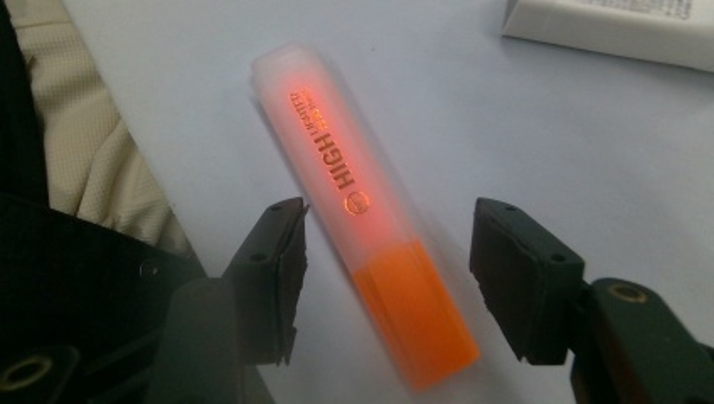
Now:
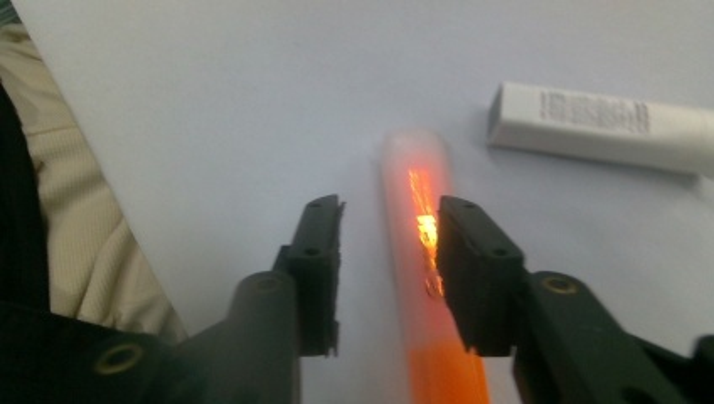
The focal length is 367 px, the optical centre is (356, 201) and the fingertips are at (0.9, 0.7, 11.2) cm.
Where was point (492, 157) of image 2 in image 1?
[505, 49]
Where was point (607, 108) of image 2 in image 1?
out of view
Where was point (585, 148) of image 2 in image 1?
[610, 39]
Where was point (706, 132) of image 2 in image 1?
out of view
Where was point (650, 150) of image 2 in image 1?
[687, 43]
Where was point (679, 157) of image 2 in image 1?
out of view
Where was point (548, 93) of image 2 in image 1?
out of view
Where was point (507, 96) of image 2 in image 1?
out of view
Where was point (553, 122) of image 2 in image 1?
[579, 2]
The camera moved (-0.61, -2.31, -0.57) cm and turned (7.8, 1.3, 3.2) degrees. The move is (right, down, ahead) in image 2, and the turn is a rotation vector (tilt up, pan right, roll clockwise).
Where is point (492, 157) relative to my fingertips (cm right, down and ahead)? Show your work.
Match in image 1: (505, 49)
Lens distortion: small
With the camera's turn undone = (505, 49) rotated by (-7.8, -1.3, -3.2) degrees = (482, 98)
Parallax in y = 98 - 157 = -59 px
Pixels from centre = 98 - 201 = -103 px
Depth = (focal length * move down - pixels from centre * move ahead) / parallax = (367 * (-2.31) - (-103) * (-0.57)) / (-59) = (-847.77 - 58.71) / (-59) = -906.48 / (-59) = 15.4 cm
Right of the camera = (x - centre x) * depth / focal length = (492 - 356) * 15.4 / 367 = 5.7 cm
Down from the camera = (y - centre y) * depth / focal length = (157 - 201) * 15.4 / 367 = -1.8 cm
From the fingertips = (right, down, depth) - fingertips = (5.7, -1.8, 15.4) - (0.9, 0.7, 11.2) = (4.8, -2.5, 4.2) cm
Would the fingertips close on that exact spot? no
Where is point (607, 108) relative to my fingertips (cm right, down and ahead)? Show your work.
Match in image 1: out of view, so can't triangulate
Depth by eye ≈ 13.5 cm
Right of the camera = (x - centre x) * depth / focal length = (607 - 356) * 13.5 / 367 = 9.2 cm
Down from the camera = (y - centre y) * depth / focal length = (108 - 201) * 13.5 / 367 = -3.4 cm
From the fingertips = (right, down, depth) - fingertips = (9.2, -3.4, 13.5) - (0.9, 0.7, 11.2) = (8.3, -4.1, 2.3) cm
Would the fingertips close on that exact spot? no
